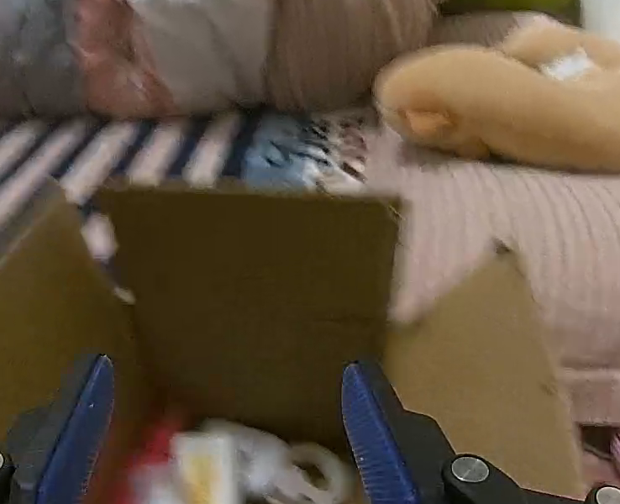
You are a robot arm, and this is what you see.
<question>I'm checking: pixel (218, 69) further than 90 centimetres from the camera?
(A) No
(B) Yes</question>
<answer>A</answer>
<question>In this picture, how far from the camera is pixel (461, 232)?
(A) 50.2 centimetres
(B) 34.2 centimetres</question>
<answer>B</answer>
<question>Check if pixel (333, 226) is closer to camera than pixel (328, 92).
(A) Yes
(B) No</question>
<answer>A</answer>
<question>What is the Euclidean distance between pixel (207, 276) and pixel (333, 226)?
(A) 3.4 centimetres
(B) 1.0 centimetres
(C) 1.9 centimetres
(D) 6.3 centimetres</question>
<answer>D</answer>
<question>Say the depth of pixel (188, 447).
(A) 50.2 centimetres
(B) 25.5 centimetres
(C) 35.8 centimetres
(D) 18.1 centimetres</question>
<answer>B</answer>
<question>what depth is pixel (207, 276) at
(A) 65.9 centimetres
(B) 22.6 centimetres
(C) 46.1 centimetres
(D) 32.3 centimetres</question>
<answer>B</answer>
